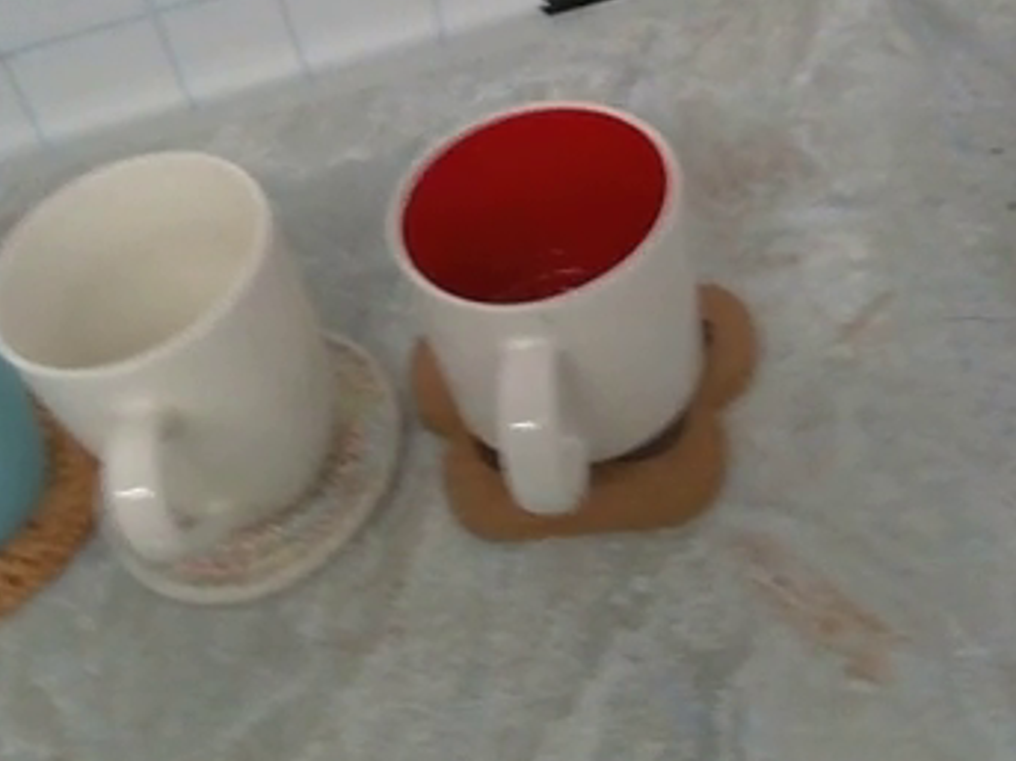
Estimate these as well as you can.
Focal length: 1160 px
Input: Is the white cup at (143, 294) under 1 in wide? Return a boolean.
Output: false
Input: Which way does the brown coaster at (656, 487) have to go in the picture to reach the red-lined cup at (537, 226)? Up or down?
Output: up
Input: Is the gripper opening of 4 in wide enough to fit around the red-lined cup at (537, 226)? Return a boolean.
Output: true
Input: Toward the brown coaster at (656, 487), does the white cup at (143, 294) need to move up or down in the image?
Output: down
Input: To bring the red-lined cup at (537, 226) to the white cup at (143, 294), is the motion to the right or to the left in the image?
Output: left
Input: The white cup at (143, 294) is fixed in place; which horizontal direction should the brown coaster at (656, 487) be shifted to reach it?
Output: left
